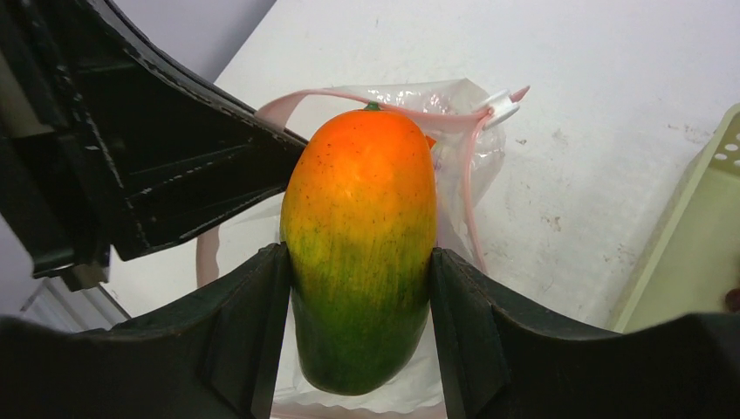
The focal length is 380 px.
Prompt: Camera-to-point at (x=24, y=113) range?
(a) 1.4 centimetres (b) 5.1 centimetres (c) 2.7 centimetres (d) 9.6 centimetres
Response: d

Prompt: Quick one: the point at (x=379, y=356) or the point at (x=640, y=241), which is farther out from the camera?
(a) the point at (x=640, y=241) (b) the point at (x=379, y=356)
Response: a

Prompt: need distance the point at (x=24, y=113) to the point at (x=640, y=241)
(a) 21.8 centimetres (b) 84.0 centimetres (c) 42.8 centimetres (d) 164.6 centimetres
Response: c

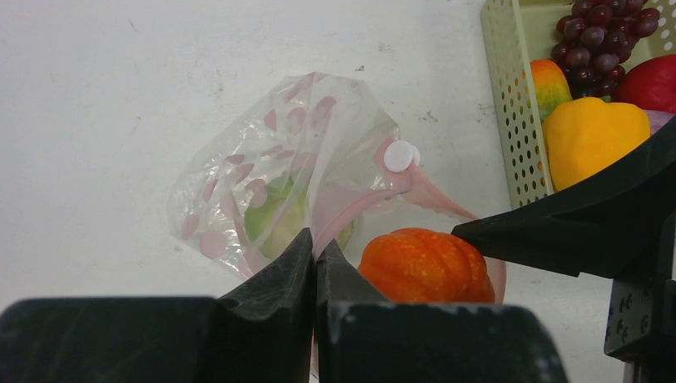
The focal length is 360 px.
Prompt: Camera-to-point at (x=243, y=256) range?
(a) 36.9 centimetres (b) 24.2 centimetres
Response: a

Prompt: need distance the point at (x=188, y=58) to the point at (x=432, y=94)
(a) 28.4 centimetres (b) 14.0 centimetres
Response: a

